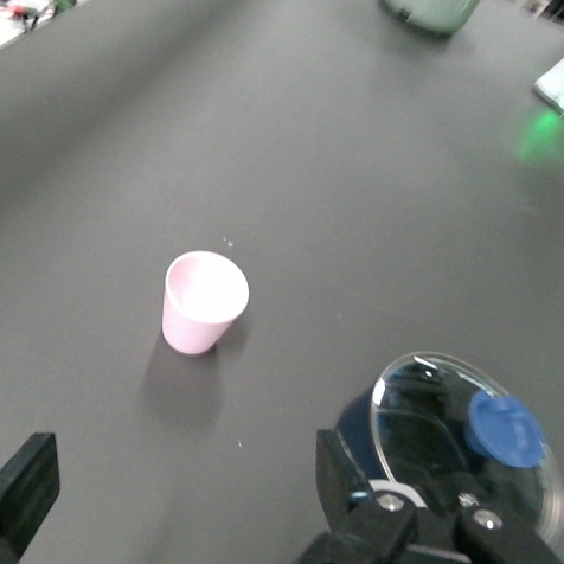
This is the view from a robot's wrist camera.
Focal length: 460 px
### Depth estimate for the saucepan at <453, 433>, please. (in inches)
It's roughly 14.8 inches from the lens.

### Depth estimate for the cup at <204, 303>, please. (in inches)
It's roughly 17.4 inches from the lens.

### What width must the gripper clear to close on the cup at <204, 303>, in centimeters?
Just about 7.1 centimeters.

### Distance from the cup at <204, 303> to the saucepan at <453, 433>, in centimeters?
Around 24.1 centimeters.

